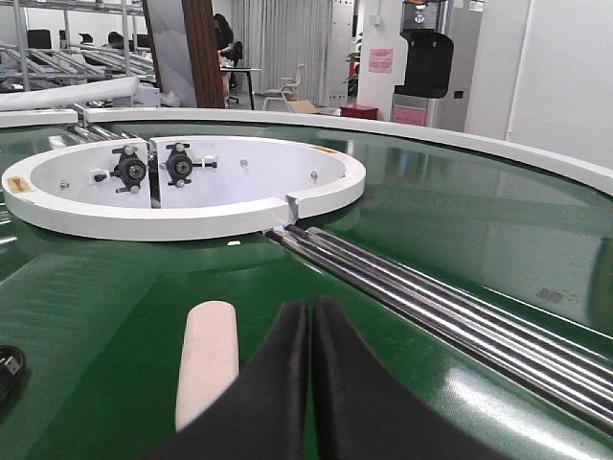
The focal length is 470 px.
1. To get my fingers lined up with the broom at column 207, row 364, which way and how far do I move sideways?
2.6 in to the left.
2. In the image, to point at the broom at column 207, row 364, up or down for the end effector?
Down.
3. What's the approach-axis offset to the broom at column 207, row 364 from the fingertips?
Approximately 6.1 in.
